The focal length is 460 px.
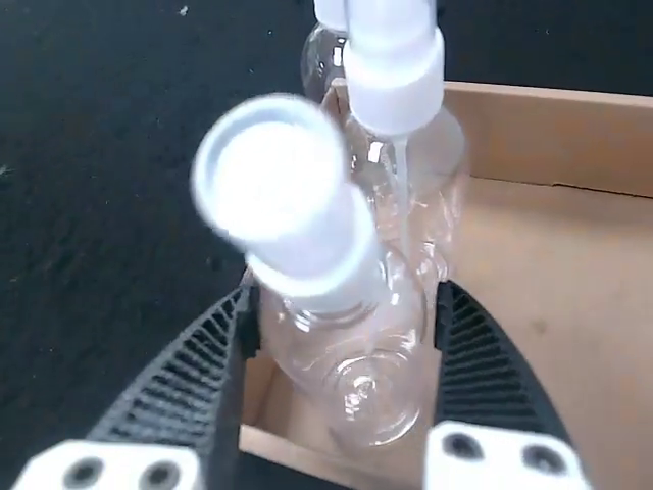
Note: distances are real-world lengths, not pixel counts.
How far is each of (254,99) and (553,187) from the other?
178mm

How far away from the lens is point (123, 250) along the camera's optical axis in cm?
25.0

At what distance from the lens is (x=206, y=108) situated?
0.965 feet

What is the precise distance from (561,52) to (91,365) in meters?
0.295

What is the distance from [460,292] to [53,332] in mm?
207

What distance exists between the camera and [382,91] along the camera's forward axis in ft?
0.390

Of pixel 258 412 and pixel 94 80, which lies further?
pixel 94 80

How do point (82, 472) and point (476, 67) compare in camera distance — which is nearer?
point (82, 472)

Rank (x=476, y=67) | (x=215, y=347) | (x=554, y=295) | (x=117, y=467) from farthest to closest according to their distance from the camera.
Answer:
(x=476, y=67)
(x=554, y=295)
(x=215, y=347)
(x=117, y=467)

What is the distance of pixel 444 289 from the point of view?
130 millimetres

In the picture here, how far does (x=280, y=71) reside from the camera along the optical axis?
29.7 centimetres

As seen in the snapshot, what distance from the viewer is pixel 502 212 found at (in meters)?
0.218

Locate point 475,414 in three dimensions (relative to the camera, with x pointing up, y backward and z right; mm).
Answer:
(-33, -89, 30)

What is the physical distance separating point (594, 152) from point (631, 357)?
86 millimetres

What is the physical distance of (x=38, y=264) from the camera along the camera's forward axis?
0.258m

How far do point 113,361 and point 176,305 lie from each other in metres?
0.038

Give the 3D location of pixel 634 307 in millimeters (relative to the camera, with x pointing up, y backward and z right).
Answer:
(-27, -186, 126)

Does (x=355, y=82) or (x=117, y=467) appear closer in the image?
(x=117, y=467)

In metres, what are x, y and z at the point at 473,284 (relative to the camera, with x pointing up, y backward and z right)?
(-0.019, -0.203, 0.067)

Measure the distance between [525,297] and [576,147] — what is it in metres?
0.069

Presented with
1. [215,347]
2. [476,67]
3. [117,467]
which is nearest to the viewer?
[117,467]

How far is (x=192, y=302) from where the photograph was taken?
0.225 m

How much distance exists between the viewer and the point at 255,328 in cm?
12.4
